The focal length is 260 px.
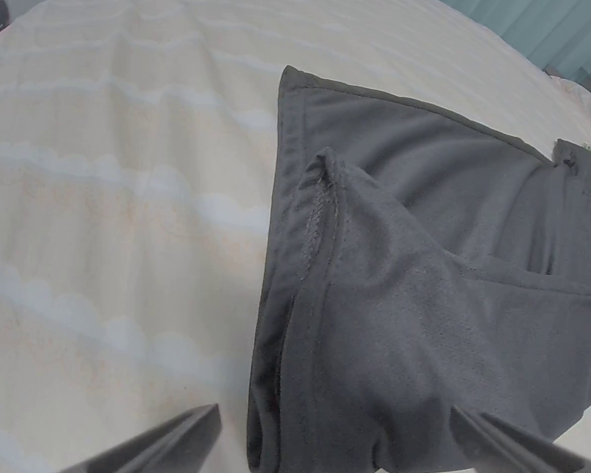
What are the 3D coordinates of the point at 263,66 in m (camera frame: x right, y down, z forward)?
(-0.031, -0.148, 0.213)

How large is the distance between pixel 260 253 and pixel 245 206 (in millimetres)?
29

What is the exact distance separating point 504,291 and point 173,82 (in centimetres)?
27.5

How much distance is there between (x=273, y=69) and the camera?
0.697 ft

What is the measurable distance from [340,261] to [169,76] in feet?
0.624

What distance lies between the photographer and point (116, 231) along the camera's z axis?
0.123 metres

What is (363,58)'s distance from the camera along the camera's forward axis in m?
0.261

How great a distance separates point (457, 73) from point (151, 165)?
1.397 feet

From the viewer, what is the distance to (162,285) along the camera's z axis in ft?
0.371

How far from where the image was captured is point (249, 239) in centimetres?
13.3

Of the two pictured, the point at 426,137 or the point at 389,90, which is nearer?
the point at 426,137

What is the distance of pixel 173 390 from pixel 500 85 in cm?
63.4

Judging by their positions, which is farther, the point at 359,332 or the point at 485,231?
the point at 485,231

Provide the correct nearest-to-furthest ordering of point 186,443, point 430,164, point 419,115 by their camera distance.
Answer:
point 186,443 < point 430,164 < point 419,115

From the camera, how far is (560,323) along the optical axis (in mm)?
134

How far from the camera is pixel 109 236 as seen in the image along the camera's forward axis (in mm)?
121

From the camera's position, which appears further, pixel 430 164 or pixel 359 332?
pixel 430 164

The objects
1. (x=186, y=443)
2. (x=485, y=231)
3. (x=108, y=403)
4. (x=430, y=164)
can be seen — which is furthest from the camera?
(x=430, y=164)

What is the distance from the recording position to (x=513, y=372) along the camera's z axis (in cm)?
11.5

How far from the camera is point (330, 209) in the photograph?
0.457ft

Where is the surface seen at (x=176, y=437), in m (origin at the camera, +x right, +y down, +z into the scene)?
(-0.037, 0.057, 0.060)

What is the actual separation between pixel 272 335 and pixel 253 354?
0.036 ft

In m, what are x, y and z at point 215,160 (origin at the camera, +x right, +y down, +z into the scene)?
(-0.047, -0.044, 0.151)
